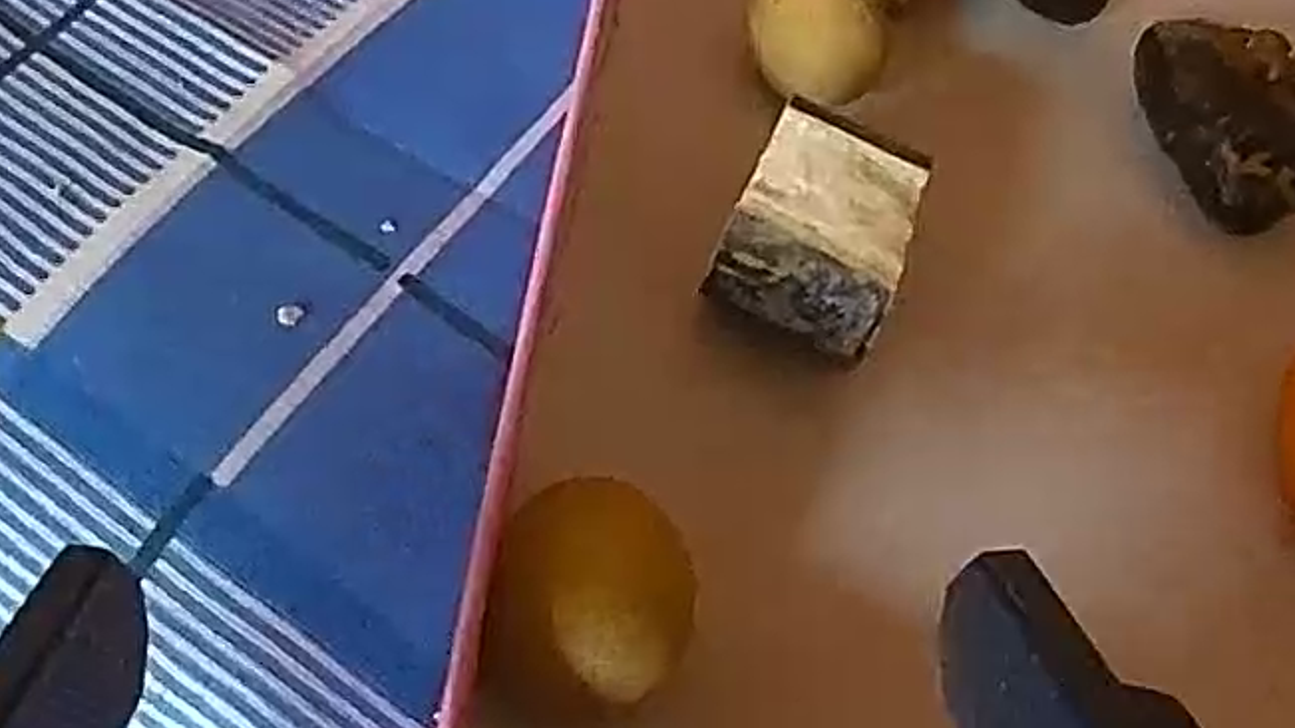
A gripper closing on the yellowish fruit seen at column 587, row 613 needs an opening of about 2 centimeters.
